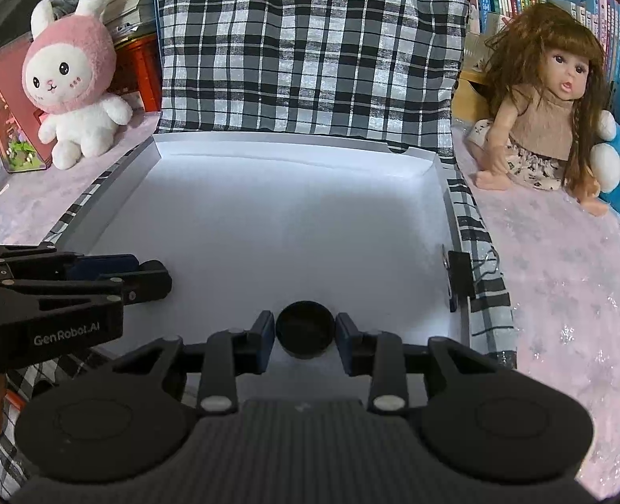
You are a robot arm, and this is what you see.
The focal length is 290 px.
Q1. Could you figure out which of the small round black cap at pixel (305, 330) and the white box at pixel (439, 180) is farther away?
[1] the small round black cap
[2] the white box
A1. 2

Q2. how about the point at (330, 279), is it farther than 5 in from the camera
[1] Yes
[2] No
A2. 1

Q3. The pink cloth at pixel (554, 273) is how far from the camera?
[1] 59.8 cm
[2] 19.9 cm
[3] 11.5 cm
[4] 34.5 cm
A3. 2

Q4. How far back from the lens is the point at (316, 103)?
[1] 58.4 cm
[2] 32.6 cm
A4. 2

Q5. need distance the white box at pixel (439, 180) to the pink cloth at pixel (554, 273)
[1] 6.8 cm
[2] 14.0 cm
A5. 2

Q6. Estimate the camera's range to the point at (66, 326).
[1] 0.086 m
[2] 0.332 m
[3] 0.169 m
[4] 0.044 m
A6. 1

